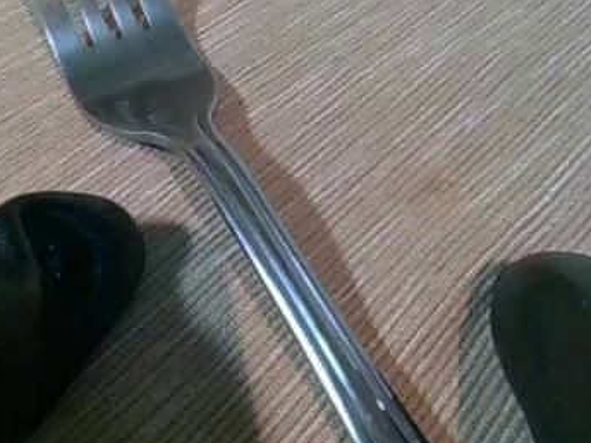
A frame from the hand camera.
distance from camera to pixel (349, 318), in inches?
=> approximately 4.4 inches
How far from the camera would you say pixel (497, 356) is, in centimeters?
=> approximately 11.0 centimeters
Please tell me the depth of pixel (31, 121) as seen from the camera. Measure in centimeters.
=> approximately 13.4 centimeters
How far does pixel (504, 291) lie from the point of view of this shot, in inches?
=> approximately 3.9 inches
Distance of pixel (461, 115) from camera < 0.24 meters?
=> yes
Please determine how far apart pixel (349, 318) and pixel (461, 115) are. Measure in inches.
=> approximately 2.0 inches
